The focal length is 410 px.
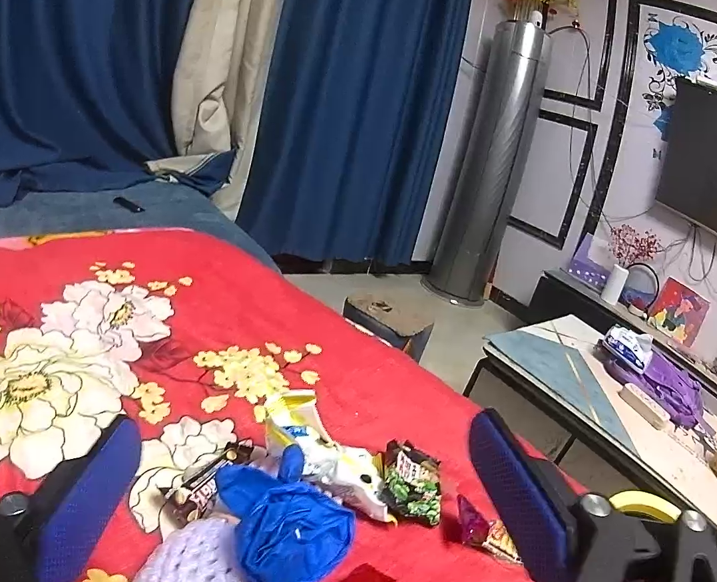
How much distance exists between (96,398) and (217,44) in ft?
4.91

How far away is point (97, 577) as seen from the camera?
13.3 centimetres

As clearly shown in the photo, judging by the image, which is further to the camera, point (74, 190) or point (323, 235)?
point (323, 235)

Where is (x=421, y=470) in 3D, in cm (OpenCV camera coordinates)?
(5.0, 13.1, 28.0)

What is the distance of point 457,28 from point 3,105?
2199mm

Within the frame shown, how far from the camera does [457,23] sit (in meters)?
1.91

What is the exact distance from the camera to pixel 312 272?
223.4 centimetres

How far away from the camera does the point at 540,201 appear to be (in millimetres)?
2336

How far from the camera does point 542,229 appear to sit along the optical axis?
2.36 metres

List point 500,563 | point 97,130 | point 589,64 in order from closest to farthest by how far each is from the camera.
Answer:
point 500,563, point 97,130, point 589,64

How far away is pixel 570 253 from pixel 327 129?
1.57 m

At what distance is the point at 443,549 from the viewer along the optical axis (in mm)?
224

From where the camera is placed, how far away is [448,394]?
0.40 metres

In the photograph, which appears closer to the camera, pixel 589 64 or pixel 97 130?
pixel 97 130

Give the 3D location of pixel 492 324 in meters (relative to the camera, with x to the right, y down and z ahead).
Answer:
(0.783, 0.185, 2.297)

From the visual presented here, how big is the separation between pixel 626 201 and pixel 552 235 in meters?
0.54

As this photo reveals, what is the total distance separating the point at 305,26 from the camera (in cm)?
152.3

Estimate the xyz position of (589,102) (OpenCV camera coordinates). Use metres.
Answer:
(1.433, -1.134, 2.003)

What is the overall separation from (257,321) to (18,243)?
0.39 m

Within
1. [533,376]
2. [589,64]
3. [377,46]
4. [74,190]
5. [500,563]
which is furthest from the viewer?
[589,64]

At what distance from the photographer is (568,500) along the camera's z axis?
0.234ft

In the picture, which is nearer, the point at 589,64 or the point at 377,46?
the point at 377,46

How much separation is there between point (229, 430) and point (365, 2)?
2.01 m
